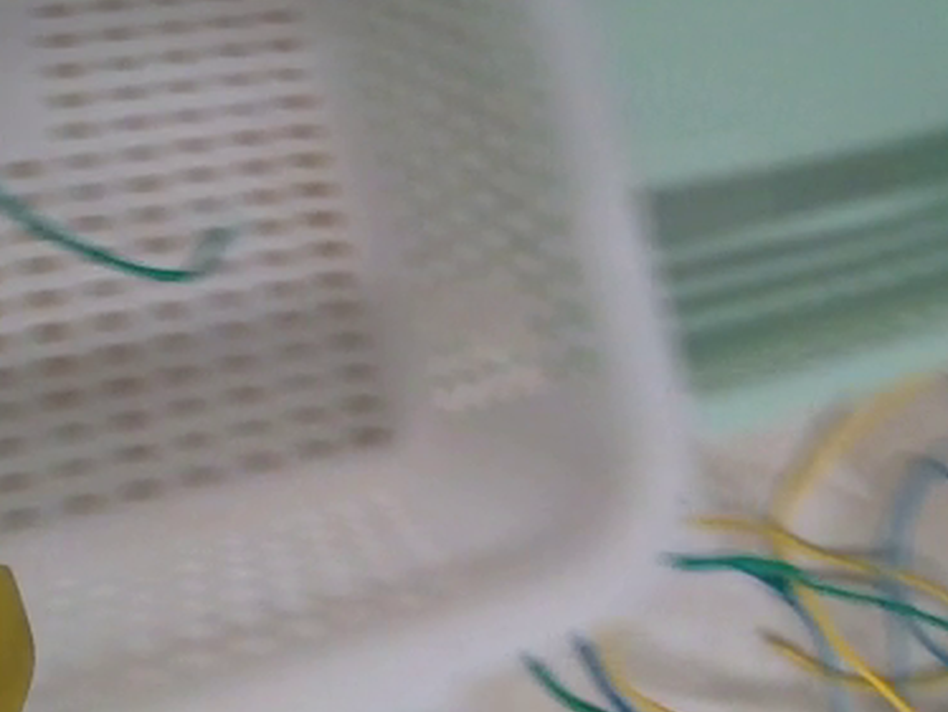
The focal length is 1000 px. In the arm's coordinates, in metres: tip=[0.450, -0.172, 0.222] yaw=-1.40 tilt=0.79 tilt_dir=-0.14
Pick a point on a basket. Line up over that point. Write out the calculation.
Basket: at (457, 226)
Going straight down, the gripper lands at: (340, 580)
Error right in the picture ≈ 0.028 m
Error up in the picture ≈ 0.088 m
Picture right, in the arm's axes = (cos(yaw), sin(yaw)) = (cos(-1.40), sin(-1.40)) = (0.170, -0.985)
Picture up, in the arm's axes = (-sin(yaw), cos(yaw)) = (0.985, 0.170)
Move = error right × picture right + error up × picture up = 0.028 × (0.170, -0.985) + 0.088 × (0.985, 0.170) = (0.091, -0.013) m
Goal = tip + move = (0.450, -0.172) + (0.091, -0.013) = (0.541, -0.185) m
Distance to move = √(0.091² + (-0.013)²) = 0.092 m
Lined up before the move (within 0.02 m)? 0.092 ≥ 0.02, so no
